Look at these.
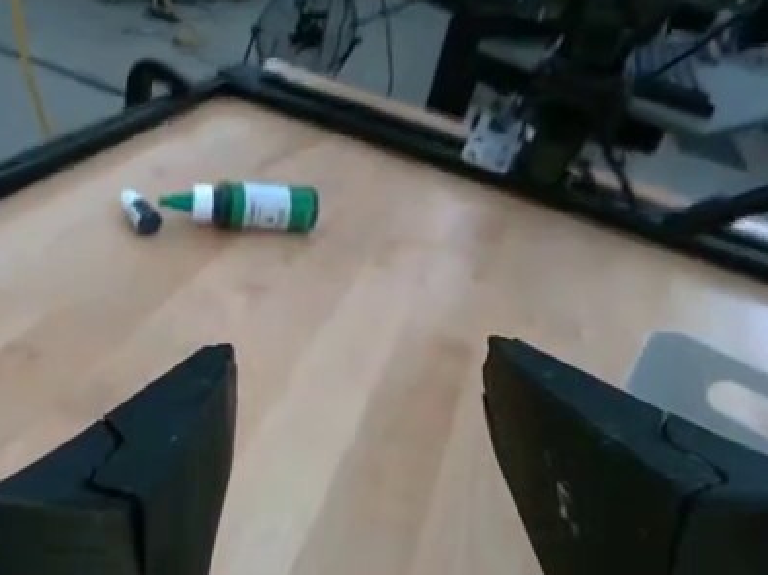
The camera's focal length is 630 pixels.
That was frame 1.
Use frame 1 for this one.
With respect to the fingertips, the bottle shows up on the left side of the frame.
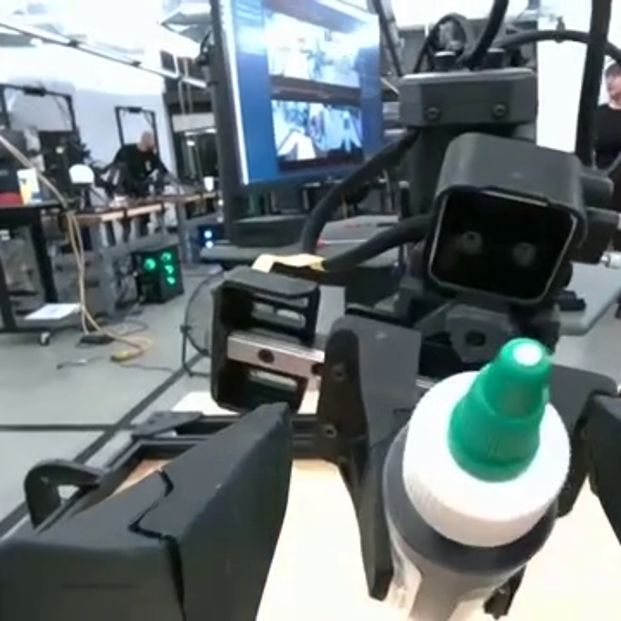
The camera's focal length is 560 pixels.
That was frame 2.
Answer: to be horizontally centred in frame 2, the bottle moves left.
